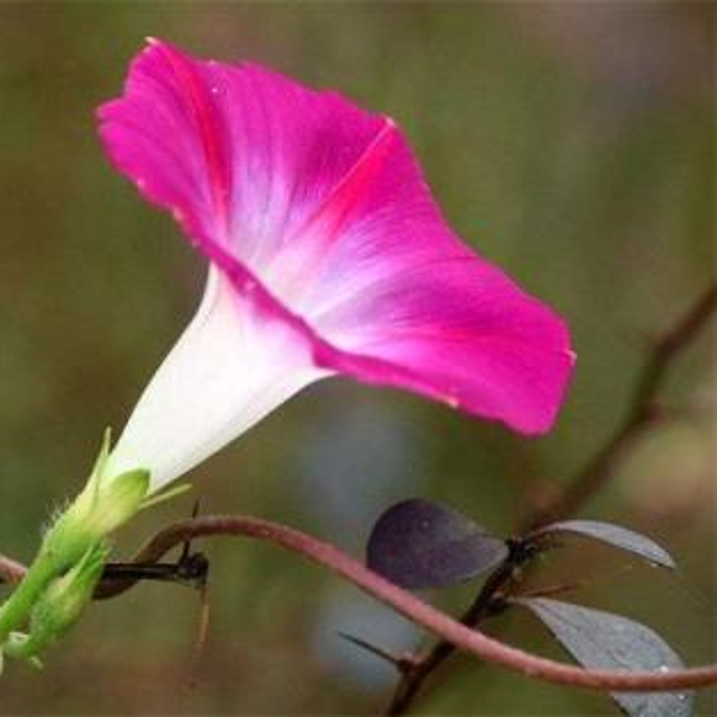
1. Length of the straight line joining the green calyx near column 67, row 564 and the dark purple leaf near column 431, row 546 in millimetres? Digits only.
36
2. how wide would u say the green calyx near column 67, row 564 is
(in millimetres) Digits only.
7
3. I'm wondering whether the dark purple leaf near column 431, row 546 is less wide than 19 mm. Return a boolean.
true
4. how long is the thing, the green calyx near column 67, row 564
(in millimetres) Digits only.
22
